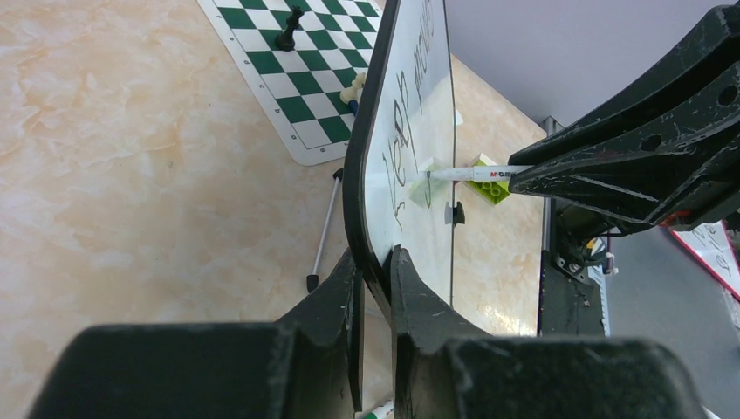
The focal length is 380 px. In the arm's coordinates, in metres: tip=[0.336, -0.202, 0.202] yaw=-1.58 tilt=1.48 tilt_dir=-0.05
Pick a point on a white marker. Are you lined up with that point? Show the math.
White marker: pixel (479, 174)
Going straight down, the gripper lands at: (376, 258)
Gap right in the picture ≈ 0.084 m
Gap up in the picture ≈ 0.090 m
Picture right, in the arm's axes = (cos(yaw), sin(yaw)) = (cos(-1.58), sin(-1.58)) = (-0.009, -1.000)
Picture up, in the arm's axes = (-sin(yaw), cos(yaw)) = (1.000, -0.009)
Move = gap right × picture right + gap up × picture up = 0.084 × (-0.009, -1.000) + 0.090 × (1.000, -0.009) = (0.089, -0.085) m
New position = tip + move = (0.336, -0.202) + (0.089, -0.085) = (0.425, -0.287) m
Length of the move = √(0.089² + (-0.085)²) = 0.123 m
Lined up (within 0.02 m)? 0.123 ≥ 0.02, so no
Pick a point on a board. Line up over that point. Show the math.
Board: pixel (297, 78)
Going straight down, the gripper lands at: (376, 258)
Gap right in the picture ≈ -0.018 m
Gap up in the picture ≈ 0.331 m
Picture right, in the arm's axes = (cos(yaw), sin(yaw)) = (cos(-1.58), sin(-1.58)) = (-0.009, -1.000)
Picture up, in the arm's axes = (-sin(yaw), cos(yaw)) = (1.000, -0.009)
Move = gap right × picture right + gap up × picture up = -0.018 × (-0.009, -1.000) + 0.331 × (1.000, -0.009) = (0.331, 0.015) m
New position = tip + move = (0.336, -0.202) + (0.331, 0.015) = (0.667, -0.187) m
Length of the move = √(0.331² + 0.015²) = 0.331 m
Lined up already (within 0.02 m)? 0.331 ≥ 0.02, so no
